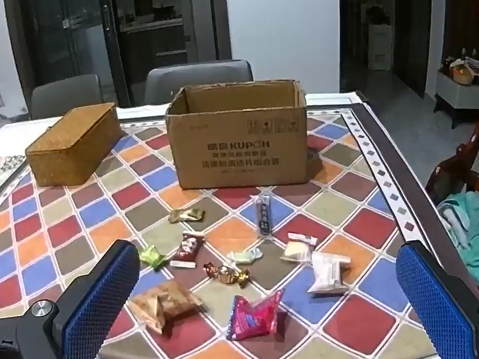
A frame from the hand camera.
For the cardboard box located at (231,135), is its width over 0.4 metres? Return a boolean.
false
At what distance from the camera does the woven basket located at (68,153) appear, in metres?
0.555 metres
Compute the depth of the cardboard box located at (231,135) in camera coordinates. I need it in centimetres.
50.3 centimetres
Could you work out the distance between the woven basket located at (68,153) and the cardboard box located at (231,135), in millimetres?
362 millimetres
